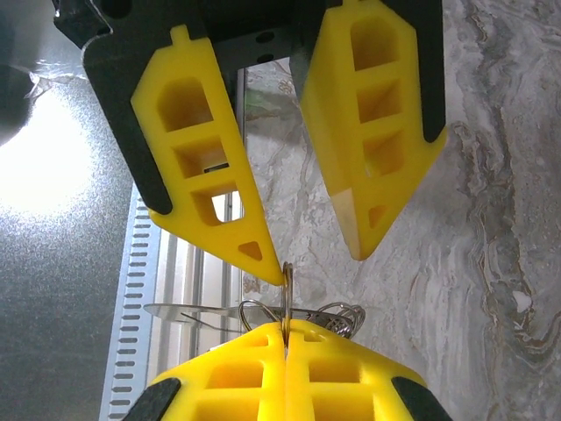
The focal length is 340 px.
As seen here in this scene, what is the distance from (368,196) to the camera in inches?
3.44

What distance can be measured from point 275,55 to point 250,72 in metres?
0.369

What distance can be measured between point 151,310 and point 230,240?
0.300 meters

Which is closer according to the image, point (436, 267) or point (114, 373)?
point (114, 373)

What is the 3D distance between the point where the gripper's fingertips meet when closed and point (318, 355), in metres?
0.022

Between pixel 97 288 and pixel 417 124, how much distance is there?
1.211 ft

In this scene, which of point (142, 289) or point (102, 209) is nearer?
point (142, 289)

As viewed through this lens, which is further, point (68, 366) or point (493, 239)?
point (493, 239)

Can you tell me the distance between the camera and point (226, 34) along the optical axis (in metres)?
0.104

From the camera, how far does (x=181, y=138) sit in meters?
0.078

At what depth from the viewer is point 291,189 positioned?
1.309 ft

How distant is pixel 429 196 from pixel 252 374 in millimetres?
373

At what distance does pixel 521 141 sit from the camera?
0.425 metres

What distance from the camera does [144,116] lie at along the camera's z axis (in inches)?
3.00

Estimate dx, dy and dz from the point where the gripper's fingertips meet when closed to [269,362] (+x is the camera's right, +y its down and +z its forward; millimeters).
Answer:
(-4, -4, -23)

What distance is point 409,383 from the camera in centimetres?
6.1

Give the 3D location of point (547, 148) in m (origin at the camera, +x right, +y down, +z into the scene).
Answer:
(0.331, -0.077, 0.422)

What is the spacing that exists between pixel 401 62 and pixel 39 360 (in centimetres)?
40.6

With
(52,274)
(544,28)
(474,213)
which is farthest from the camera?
(544,28)

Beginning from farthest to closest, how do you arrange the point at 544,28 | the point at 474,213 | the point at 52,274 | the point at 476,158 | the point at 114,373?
the point at 544,28 → the point at 476,158 → the point at 474,213 → the point at 52,274 → the point at 114,373

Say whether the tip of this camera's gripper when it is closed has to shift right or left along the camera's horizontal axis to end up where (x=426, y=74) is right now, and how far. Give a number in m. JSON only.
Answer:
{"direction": "right", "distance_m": 0.033}

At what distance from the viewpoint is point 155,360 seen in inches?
13.01

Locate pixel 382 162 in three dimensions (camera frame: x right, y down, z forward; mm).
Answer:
(28, -14, 96)

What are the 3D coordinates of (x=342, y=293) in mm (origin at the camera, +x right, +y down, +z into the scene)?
(63, 86, 355)

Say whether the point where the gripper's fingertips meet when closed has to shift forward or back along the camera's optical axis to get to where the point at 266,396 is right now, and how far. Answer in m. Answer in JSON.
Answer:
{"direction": "back", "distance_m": 0.035}

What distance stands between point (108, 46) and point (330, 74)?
5.0cm

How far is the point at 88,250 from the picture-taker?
37.2 centimetres
